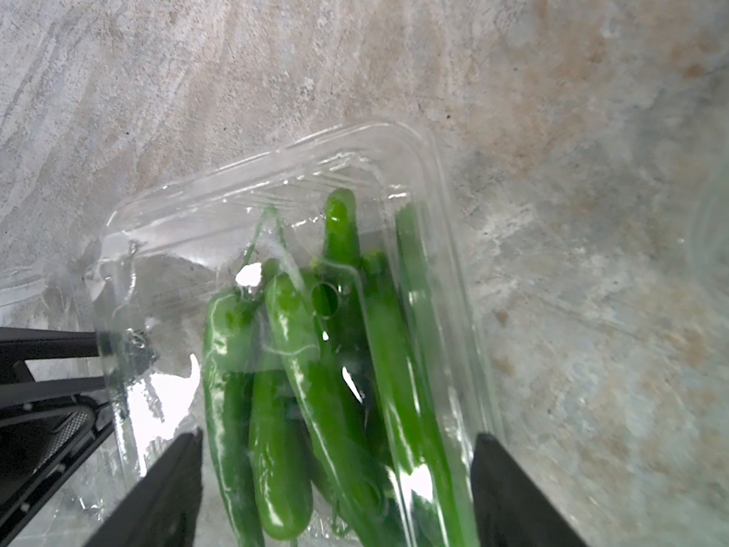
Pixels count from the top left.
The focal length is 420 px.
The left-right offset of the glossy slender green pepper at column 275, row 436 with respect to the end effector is 1 inch left.
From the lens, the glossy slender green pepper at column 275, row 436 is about 6 inches away.
